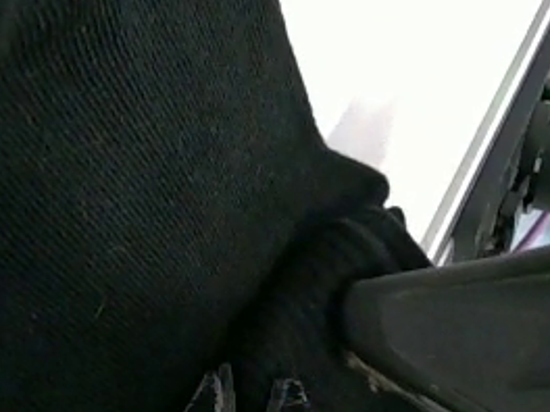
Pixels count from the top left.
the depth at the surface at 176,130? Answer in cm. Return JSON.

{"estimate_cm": 11.7}

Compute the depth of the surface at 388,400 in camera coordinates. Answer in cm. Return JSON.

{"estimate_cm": 16.9}

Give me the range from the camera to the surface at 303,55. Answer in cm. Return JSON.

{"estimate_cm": 16.8}

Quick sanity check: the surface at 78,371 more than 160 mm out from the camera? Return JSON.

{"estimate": false}

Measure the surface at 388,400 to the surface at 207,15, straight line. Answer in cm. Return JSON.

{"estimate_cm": 9.1}

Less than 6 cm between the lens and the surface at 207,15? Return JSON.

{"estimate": false}

